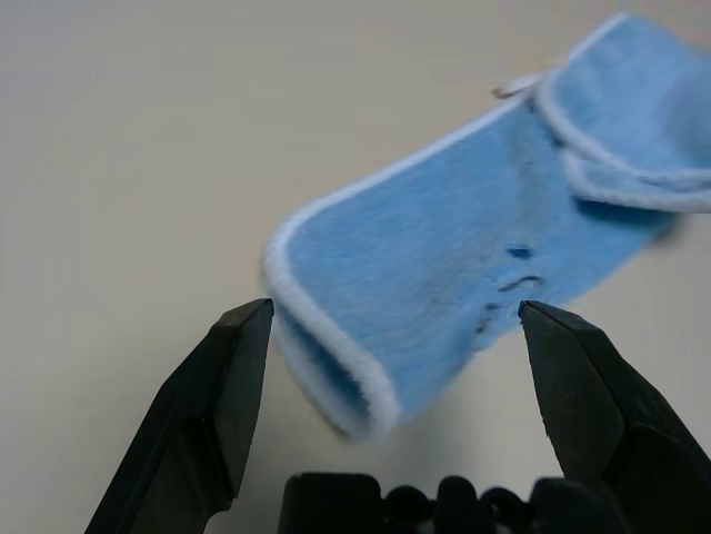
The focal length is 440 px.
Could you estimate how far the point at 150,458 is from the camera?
0.226 feet

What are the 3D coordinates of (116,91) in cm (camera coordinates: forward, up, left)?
(26.8, 10.9, 14.7)

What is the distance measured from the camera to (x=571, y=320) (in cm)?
10.5

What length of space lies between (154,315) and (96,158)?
0.105m

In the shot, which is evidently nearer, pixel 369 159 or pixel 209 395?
pixel 209 395

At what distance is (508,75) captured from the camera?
31.6cm

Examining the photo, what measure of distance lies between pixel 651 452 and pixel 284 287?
120mm

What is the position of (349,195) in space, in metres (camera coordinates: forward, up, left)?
(0.199, 0.033, 0.003)

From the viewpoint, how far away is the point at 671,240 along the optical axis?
0.837 feet

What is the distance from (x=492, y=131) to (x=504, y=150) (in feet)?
0.047

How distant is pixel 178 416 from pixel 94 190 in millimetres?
198

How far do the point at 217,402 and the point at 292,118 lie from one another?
22.3cm

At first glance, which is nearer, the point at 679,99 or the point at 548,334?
the point at 548,334

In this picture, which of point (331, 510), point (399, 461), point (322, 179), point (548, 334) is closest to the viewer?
point (331, 510)

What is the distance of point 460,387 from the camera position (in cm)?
20.1

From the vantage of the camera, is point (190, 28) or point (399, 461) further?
point (190, 28)

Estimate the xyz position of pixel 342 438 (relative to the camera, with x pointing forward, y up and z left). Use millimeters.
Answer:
(182, -70, 6)

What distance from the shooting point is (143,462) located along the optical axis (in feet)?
0.223

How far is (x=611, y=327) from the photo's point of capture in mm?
224

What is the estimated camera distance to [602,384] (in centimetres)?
8.3

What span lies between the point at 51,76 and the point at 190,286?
7.00 inches

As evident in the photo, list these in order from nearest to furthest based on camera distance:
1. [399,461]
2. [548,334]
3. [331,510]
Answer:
[331,510]
[548,334]
[399,461]

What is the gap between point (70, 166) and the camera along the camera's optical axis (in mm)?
236
